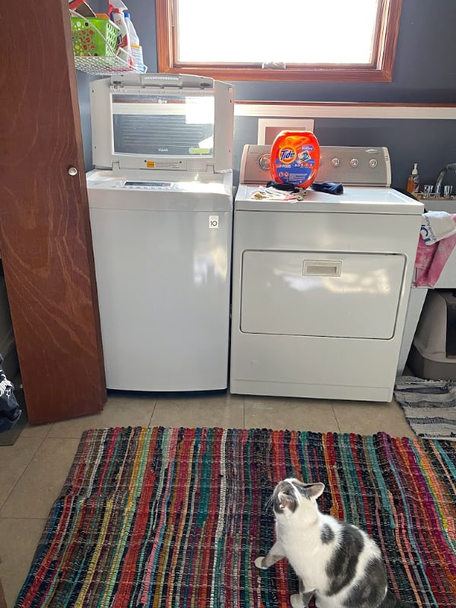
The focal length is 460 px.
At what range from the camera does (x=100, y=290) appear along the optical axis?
6.02 ft

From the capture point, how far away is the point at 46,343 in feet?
5.76

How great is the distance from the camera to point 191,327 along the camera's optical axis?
190cm

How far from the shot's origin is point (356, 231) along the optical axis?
1.74 metres

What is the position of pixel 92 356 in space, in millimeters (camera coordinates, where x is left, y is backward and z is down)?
(542, -1827, 208)

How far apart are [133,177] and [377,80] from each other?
1.34 m

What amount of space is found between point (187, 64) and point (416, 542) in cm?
234

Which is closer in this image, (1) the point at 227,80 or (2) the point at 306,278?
(2) the point at 306,278

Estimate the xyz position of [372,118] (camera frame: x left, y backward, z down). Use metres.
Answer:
(-0.74, -2.34, -0.95)

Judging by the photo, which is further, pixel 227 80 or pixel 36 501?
pixel 227 80

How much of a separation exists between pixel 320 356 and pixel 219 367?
43cm

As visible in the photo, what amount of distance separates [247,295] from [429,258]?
788mm

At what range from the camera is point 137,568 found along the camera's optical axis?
1284mm

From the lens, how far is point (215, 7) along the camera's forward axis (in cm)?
233

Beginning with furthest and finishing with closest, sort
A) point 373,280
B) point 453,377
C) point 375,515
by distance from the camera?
1. point 453,377
2. point 373,280
3. point 375,515

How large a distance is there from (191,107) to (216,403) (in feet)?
4.18

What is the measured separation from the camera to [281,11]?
7.59 feet

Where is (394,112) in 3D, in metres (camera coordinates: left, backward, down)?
(-0.85, -2.32, -0.97)

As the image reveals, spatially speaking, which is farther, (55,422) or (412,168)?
(412,168)

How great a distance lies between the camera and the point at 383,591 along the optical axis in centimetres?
109

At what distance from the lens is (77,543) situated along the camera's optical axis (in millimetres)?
1351

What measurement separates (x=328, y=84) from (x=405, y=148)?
0.52 m

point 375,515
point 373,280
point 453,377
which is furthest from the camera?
point 453,377
